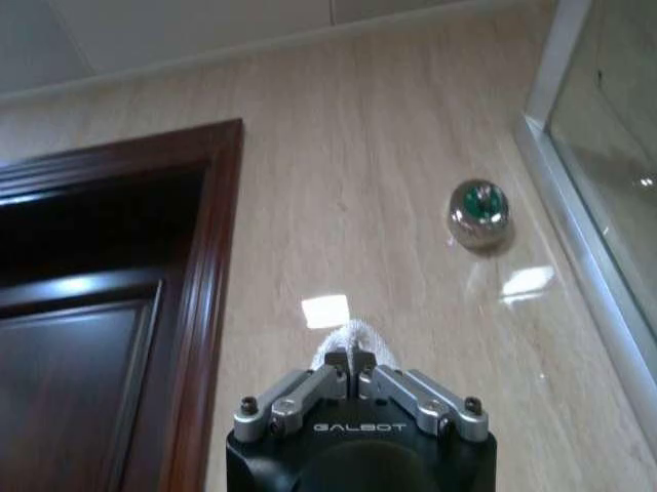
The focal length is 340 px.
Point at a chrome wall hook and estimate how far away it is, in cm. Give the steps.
Pixel: (478, 211)
Edge pixels: (448, 219), (508, 209)
Size in pixels = √((508 − 448)² + (219 − 209)²) = 61 px
Physical size ≈ 8.7 cm
Distance from the camera = focal length × physical size / size in pixels = 340 × 8.7 / 61 = 48.5 cm
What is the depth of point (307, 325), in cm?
47.6
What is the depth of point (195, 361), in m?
0.455
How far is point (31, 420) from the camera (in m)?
0.574
